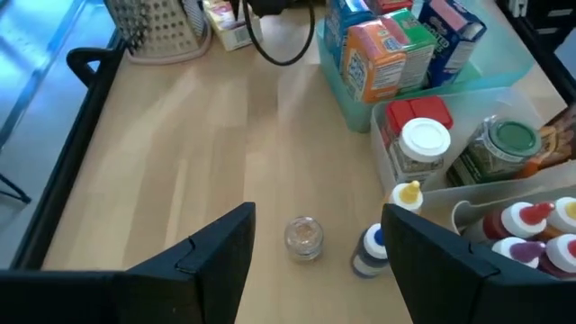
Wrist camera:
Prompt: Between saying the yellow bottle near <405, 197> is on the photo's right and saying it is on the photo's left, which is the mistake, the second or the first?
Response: The second

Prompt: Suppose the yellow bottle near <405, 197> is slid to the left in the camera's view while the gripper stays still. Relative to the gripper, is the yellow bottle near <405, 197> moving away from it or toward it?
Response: Toward it

